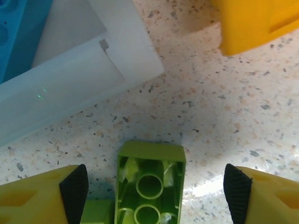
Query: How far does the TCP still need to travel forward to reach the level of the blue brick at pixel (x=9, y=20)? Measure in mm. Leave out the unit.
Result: 32
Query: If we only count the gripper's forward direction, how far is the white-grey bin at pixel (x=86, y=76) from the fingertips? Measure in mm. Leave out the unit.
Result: 5
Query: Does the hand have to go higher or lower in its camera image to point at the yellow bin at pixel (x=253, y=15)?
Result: up
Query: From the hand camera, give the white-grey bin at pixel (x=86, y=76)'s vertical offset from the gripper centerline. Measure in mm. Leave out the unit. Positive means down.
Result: -44
